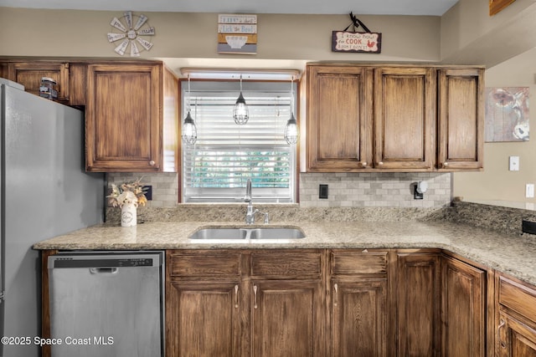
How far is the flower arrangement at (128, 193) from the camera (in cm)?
228.1
